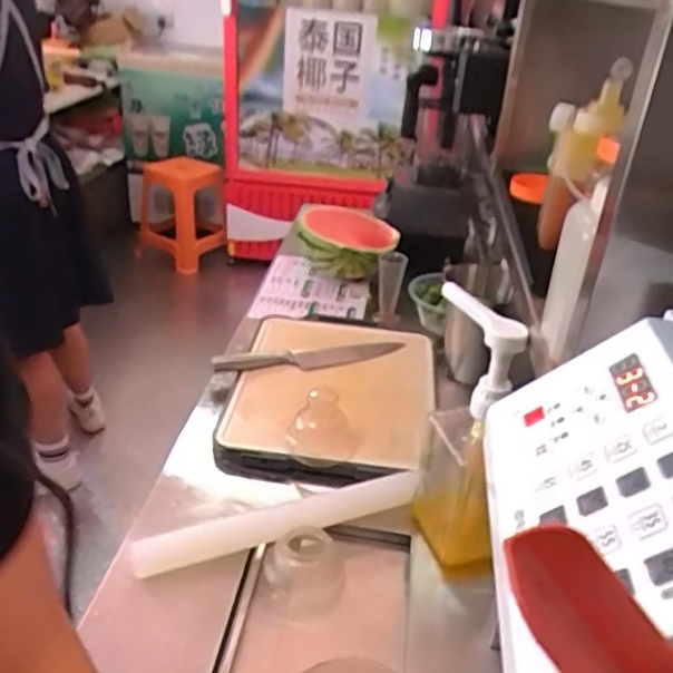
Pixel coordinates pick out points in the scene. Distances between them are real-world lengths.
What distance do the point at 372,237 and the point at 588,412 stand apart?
38.29 inches

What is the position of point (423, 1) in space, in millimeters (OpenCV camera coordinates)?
(327, -1251, 2495)

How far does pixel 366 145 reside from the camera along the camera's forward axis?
9.251ft

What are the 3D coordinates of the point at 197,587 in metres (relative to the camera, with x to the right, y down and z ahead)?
(-0.152, 0.275, 0.732)

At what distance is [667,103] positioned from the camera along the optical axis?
0.473 metres

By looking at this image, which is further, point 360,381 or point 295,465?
point 360,381

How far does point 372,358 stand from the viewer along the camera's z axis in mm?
1061

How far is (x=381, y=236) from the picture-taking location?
1.339 meters

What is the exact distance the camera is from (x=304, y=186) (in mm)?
2813

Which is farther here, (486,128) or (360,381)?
(486,128)

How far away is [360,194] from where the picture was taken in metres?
2.591

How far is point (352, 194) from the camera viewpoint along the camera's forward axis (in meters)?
2.613

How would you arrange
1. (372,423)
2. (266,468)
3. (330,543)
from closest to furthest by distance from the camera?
(330,543) → (266,468) → (372,423)

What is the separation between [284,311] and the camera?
1252 mm

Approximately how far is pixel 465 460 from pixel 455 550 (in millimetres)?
135

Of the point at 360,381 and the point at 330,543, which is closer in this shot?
the point at 330,543

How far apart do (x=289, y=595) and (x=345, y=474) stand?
18.2cm

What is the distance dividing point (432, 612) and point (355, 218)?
2.693 feet

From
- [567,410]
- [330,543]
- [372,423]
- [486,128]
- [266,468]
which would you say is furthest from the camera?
[486,128]

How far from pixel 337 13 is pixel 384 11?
0.639 ft

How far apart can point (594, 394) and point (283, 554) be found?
1.356 feet

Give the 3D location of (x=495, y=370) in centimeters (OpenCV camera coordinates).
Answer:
(15.8, 3.4, 66.5)

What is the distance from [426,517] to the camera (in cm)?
77.3
